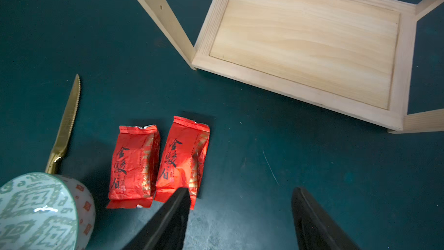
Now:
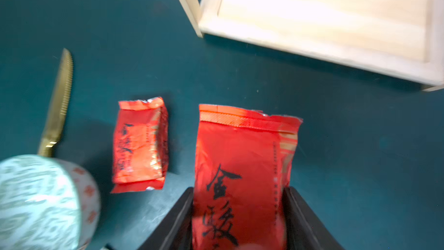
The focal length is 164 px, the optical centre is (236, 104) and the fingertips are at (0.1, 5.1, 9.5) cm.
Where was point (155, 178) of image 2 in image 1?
[145, 197]
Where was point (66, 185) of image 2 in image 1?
[67, 197]
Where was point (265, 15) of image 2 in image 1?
[251, 58]
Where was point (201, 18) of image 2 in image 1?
[194, 56]
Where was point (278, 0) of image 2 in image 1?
[263, 44]
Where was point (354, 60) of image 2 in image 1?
[324, 104]
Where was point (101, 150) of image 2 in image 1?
[100, 166]
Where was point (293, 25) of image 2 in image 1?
[274, 68]
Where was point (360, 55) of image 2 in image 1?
[330, 99]
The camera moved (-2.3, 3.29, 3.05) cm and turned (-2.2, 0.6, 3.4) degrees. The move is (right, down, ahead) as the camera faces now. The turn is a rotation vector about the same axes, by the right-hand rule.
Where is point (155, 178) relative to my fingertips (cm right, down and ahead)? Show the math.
In image 1: (145, 197)
Lens distortion: small, but non-square pixels can throw off triangulation
Depth by eye ~ 18.3 cm
Right of the camera ~ -9.1 cm
Down from the camera ~ 7.7 cm
From the fingertips = (right, down, depth) - fingertips = (-9.1, 7.7, 18.3) - (0.1, 5.1, 9.5) = (-9.2, 2.6, 8.8) cm
Between the fingers? no
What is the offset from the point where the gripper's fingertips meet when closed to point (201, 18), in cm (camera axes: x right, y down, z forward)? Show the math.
In image 1: (194, 56)
Lens distortion: small
With the camera's turn undone = (194, 56) rotated by (2.2, -0.6, -3.4) degrees = (189, 52)
Shift in y = 52 - 18 = 34 px
Pixels from centre = 52 - 104 = -52 px
Depth = (focal length * move down - pixels from centre * move ahead) / shift = (164 * 3.29 - (-52) * 3.05) / 34 = (539.56 - (-158.6)) / 34 = 698.16 / 34 = 20.5 cm
Right of the camera ~ -4.5 cm
Down from the camera ~ -10.1 cm
From the fingertips = (right, down, depth) - fingertips = (-4.5, -10.1, 20.5) - (0.1, 5.1, 9.5) = (-4.6, -15.2, 11.0) cm
Between the fingers? no
